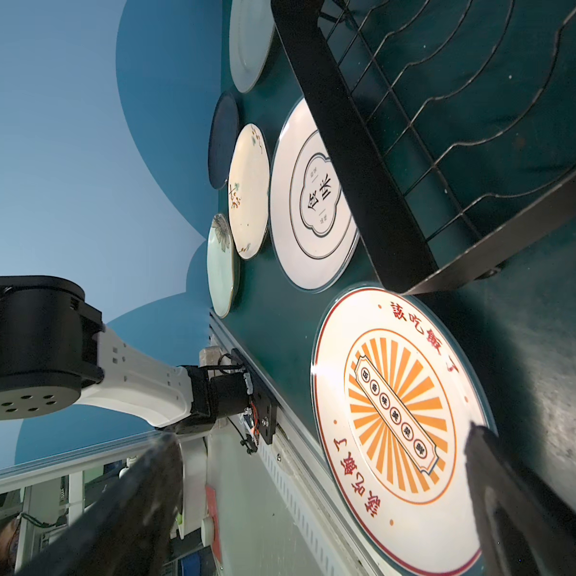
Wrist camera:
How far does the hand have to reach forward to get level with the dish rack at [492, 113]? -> 14.9cm
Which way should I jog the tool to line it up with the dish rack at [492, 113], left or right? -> right
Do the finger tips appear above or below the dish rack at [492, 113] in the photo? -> below
